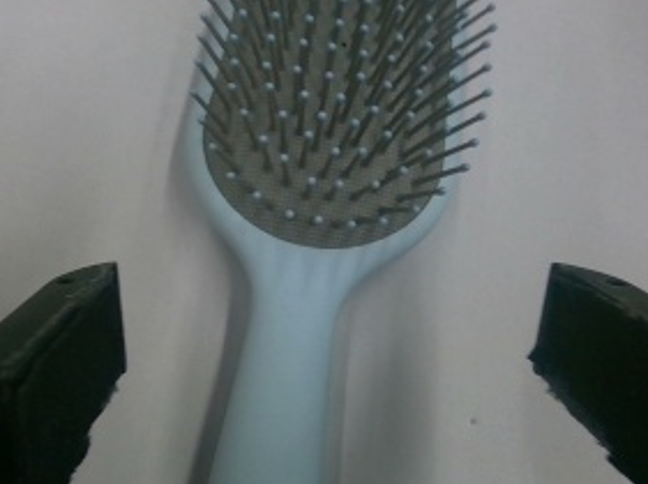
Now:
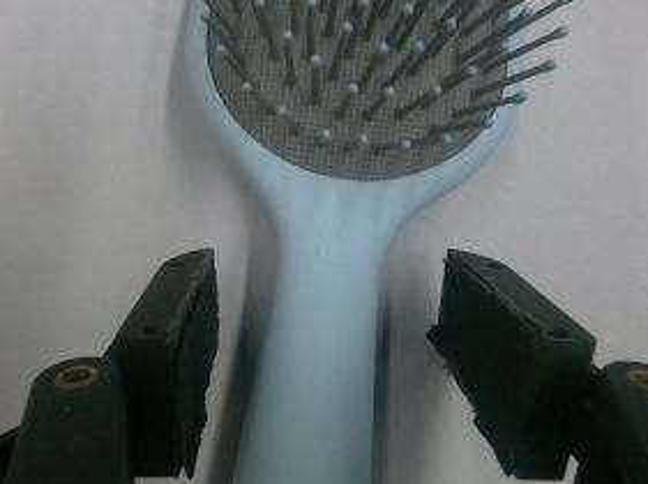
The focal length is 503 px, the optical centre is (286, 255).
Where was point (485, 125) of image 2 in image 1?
[424, 207]
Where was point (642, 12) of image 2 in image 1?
[565, 121]
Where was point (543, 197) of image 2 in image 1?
[479, 269]
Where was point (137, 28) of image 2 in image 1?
[148, 115]
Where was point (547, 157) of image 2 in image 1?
[484, 236]
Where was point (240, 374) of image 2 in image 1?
[216, 409]
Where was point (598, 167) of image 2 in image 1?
[526, 246]
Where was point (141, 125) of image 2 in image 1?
[146, 194]
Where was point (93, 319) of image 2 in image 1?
hidden
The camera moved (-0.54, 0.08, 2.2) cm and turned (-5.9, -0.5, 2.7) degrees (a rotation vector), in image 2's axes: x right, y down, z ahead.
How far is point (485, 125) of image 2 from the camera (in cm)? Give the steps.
Same point in image 1: (424, 207)
Lens distortion: small
Without the rotation = (424, 207) rotated by (5.9, 0.5, -2.7) degrees = (427, 147)
Disparity in x = 427 - 485 = -58 px
Pixels from centre = 427 - 286 = 141 px
Depth = (focal length · move right - pixels from centre · move ahead) / disparity = (503 · (-0.54) - 141 · 2.2) / (-58) = (-271.62 - 310.2) / (-58) = -581.82 / (-58) = 10.0 cm
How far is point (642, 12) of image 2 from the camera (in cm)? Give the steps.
Same point in image 1: (565, 121)
Lens distortion: small
Without the rotation = (565, 121) rotated by (5.9, 0.5, -2.7) degrees = (573, 49)
Disparity in x = 573 - 642 = -69 px
Pixels from centre = 573 - 286 = 287 px
Depth = (focal length · move right - pixels from centre · move ahead) / disparity = (503 · (-0.54) - 287 · 2.2) / (-69) = (-271.62 - 631.4) / (-69) = -903.02 / (-69) = 13.1 cm
